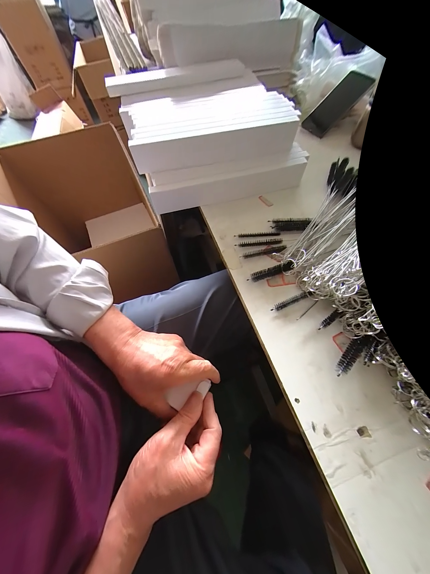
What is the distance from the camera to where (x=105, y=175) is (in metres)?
0.891

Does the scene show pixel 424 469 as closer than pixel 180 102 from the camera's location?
Yes

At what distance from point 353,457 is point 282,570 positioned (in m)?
0.232

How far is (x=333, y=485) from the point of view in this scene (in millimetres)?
205

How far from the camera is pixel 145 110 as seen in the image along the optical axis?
17.08 inches

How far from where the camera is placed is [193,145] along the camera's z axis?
357mm

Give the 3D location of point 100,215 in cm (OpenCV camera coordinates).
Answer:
(-58.3, -36.5, 99.9)

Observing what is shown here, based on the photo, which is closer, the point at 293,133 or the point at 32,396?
the point at 32,396

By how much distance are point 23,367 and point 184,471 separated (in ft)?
0.596

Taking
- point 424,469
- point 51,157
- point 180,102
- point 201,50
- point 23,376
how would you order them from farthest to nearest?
point 51,157, point 201,50, point 180,102, point 424,469, point 23,376

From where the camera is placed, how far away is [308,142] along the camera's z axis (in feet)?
1.645

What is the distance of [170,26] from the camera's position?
17.11 inches

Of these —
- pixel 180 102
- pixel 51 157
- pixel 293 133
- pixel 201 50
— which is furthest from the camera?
pixel 51 157

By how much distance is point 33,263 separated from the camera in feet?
0.805

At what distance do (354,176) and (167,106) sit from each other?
1.385 feet

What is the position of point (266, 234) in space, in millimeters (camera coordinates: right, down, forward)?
(94, -97, 359)

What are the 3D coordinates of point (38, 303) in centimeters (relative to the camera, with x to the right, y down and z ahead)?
(-22.3, 2.0, 24.8)

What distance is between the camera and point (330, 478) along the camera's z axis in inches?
8.18

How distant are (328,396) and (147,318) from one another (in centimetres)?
29.2

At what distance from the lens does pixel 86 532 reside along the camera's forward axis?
0.557 ft

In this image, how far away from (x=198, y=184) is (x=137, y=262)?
294 mm

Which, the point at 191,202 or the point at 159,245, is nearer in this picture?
the point at 191,202

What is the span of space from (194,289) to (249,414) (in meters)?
0.550
